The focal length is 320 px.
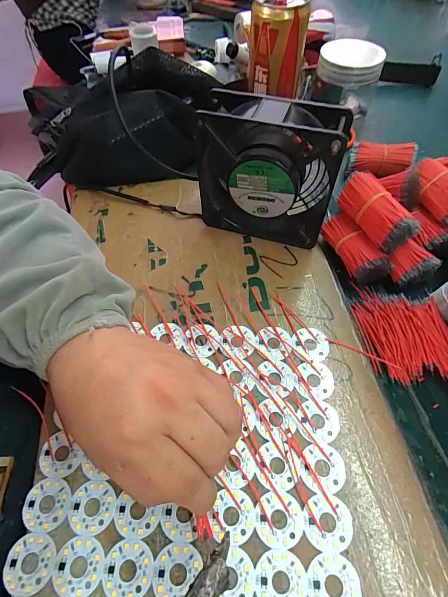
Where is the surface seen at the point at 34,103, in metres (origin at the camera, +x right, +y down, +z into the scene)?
(-0.231, -0.237, 0.389)

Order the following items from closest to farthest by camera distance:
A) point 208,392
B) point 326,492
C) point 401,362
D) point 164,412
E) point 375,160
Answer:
1. point 164,412
2. point 208,392
3. point 326,492
4. point 401,362
5. point 375,160

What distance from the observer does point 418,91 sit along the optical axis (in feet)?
1.640

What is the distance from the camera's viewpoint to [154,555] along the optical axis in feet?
0.650

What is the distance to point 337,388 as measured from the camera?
250 millimetres

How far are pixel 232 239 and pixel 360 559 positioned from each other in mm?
273

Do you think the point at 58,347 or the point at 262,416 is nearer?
the point at 58,347

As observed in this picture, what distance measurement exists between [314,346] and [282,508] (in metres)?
0.121

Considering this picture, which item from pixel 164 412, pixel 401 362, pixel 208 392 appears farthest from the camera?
pixel 401 362

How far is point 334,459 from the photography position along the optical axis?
0.223 metres

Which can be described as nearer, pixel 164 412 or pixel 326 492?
pixel 164 412

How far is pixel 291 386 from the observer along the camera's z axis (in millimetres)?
251

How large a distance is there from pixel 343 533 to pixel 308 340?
13.2 cm

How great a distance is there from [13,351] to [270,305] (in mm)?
200

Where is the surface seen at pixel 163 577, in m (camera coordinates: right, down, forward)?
(-0.037, 0.168, 0.192)

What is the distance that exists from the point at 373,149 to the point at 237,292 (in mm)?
236

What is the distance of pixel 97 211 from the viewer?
0.360m

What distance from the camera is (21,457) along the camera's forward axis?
232 millimetres

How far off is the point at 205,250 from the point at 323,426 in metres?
0.195

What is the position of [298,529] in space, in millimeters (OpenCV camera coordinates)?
(47, 146, 202)

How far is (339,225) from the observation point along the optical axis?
1.008 ft

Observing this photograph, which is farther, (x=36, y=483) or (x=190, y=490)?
(x=36, y=483)

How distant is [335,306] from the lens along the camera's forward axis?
290 millimetres
